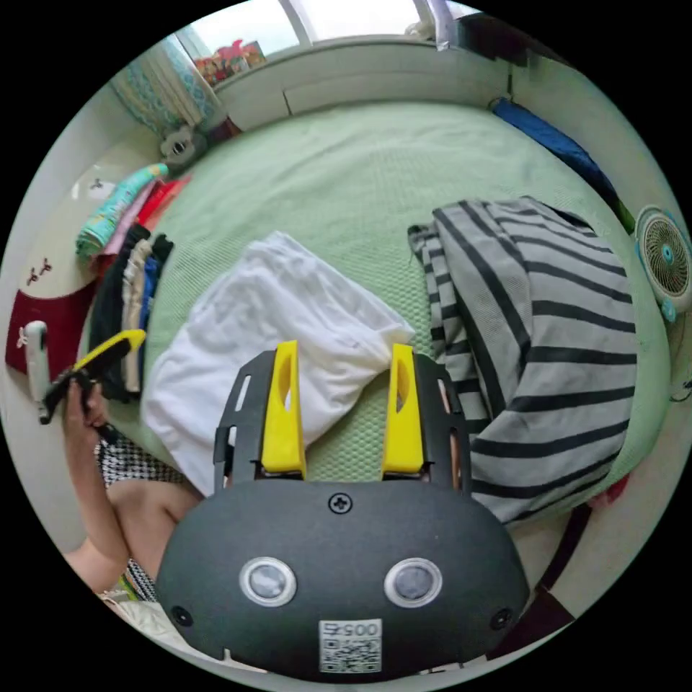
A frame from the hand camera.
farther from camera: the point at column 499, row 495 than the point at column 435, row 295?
No.
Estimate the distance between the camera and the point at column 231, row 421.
7.1 cm.
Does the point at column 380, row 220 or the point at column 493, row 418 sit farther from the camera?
The point at column 380, row 220.
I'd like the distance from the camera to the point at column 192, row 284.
30.2 cm.
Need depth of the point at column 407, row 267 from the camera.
21.3 cm.
